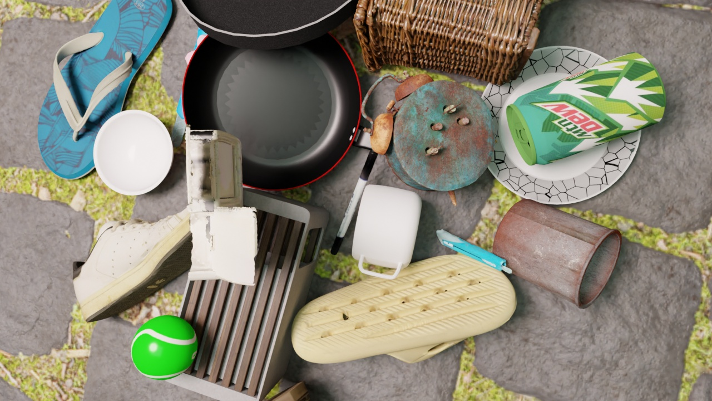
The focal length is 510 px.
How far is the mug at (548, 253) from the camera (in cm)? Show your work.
Edges: (501, 220), (610, 275)
Physical size parallel to the image plane ~ 13.7 cm
Size in pixels = sqrt((610 - 501)**2 + (275 - 220)**2) = 122 px
Depth = focal length * physical size / size in pixels = 510 * 13.7 / 122 = 57.3 cm
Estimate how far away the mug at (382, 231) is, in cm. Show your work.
Edges: (394, 187), (376, 277)
Physical size parallel to the image plane ~ 10.7 cm
Size in pixels = sqrt((394 - 376)**2 + (277 - 187)**2) = 92 px
Depth = focal length * physical size / size in pixels = 510 * 10.7 / 92 = 59.3 cm
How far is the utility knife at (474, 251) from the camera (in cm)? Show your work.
Edges: (436, 234), (511, 270)
Physical size parallel to the image plane ~ 9.7 cm
Size in pixels = sqrt((511 - 436)**2 + (270 - 234)**2) = 83 px
Depth = focal length * physical size / size in pixels = 510 * 9.7 / 83 = 59.6 cm
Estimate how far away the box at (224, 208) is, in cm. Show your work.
Edges: (221, 131), (223, 280)
Physical size parallel to the image plane ~ 13.8 cm
Size in pixels = sqrt((223 - 221)**2 + (280 - 131)**2) = 149 px
Depth = focal length * physical size / size in pixels = 510 * 13.8 / 149 = 47.2 cm
